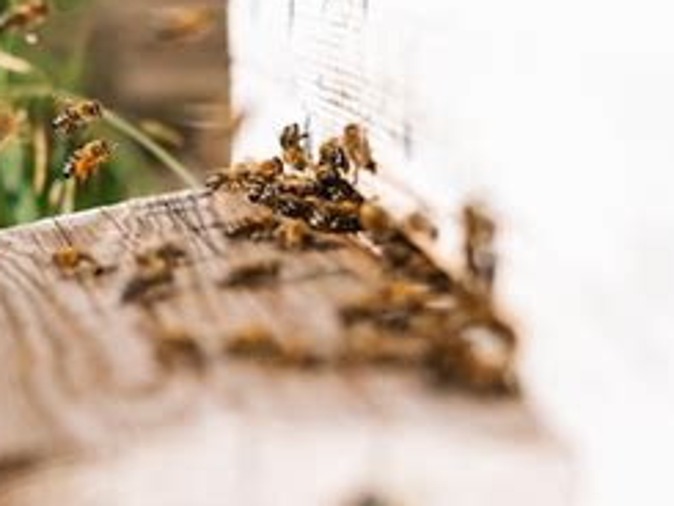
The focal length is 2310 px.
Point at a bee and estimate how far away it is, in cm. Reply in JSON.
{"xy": [480, 243], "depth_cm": 39.1}
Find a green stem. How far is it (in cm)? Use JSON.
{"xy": [152, 147], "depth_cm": 55.2}
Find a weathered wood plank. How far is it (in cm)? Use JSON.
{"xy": [232, 435], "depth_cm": 34.4}
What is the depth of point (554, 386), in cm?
36.4
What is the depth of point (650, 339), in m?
0.345
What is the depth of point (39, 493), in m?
0.344
